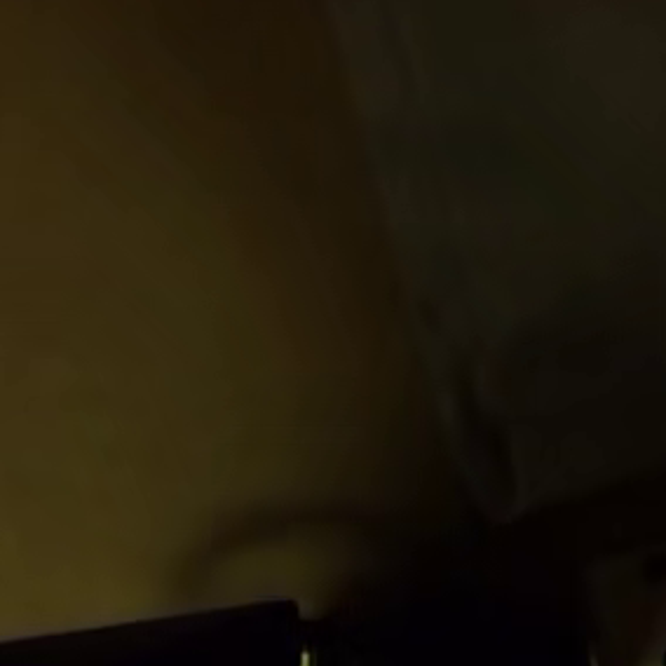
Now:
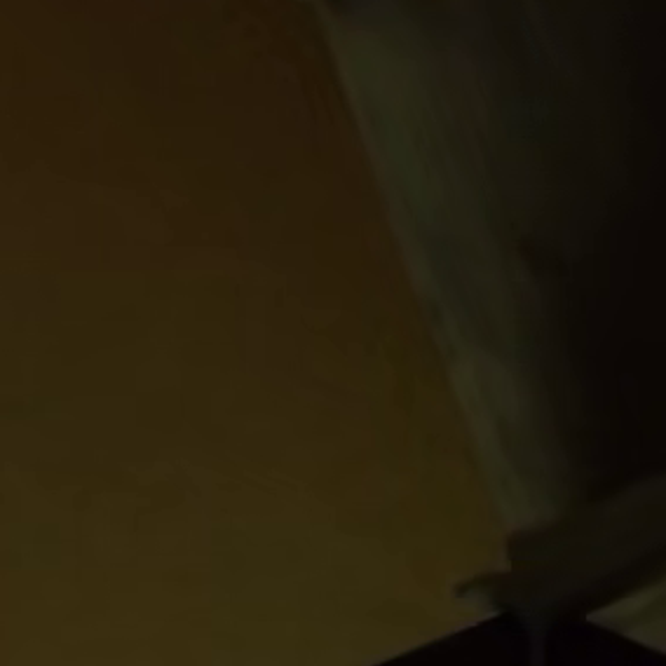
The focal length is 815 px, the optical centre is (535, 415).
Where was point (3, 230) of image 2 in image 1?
out of view
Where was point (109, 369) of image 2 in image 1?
out of view
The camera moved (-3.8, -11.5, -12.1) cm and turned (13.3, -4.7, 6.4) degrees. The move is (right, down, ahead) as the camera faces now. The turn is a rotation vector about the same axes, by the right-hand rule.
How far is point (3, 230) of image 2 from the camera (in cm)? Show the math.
Match in image 1: out of view, so can't triangulate
Depth ≈ 15.8 cm
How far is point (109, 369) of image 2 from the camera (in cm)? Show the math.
Match in image 1: out of view, so can't triangulate
Depth ≈ 17.5 cm
